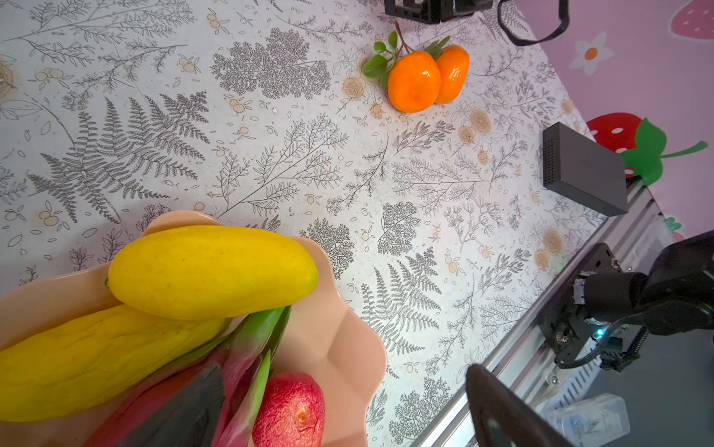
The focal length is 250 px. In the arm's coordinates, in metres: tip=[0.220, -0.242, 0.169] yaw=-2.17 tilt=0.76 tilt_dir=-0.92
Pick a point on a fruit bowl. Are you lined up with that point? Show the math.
Fruit bowl: at (331, 346)
Going straight down, the gripper lands at: (300, 333)
Error right in the picture ~ 0.026 m
Error up in the picture ~ -0.011 m
Picture right, in the arm's axes = (cos(yaw), sin(yaw)) = (cos(-2.17), sin(-2.17)) = (-0.564, -0.826)
Picture up, in the arm's axes = (-sin(yaw), cos(yaw)) = (0.826, -0.564)
Move = error right * picture right + error up * picture up = 0.026 * (-0.564, -0.826) + (-0.011) * (0.826, -0.564) = (-0.024, -0.015) m
New position = tip + move = (0.220, -0.242) + (-0.024, -0.015) = (0.196, -0.257) m
Distance to move = sqrt((-0.024)**2 + (-0.015)**2) = 0.028 m
Lined up (within 0.02 m)? 0.028 >= 0.02, so no
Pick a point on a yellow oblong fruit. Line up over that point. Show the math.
Yellow oblong fruit: at (199, 272)
Going straight down, the gripper lands at: (300, 333)
Error right in the picture ~ -0.069 m
Error up in the picture ~ 0.041 m
Picture right, in the arm's axes = (cos(yaw), sin(yaw)) = (cos(-2.17), sin(-2.17)) = (-0.564, -0.826)
Picture up, in the arm's axes = (-sin(yaw), cos(yaw)) = (0.826, -0.564)
Move = error right * picture right + error up * picture up = -0.069 * (-0.564, -0.826) + 0.041 * (0.826, -0.564) = (0.073, 0.034) m
New position = tip + move = (0.220, -0.242) + (0.073, 0.034) = (0.293, -0.208) m
Distance to move = sqrt(0.073**2 + 0.034**2) = 0.081 m
Lined up to begin with (within 0.02 m)? 0.081 >= 0.02, so no
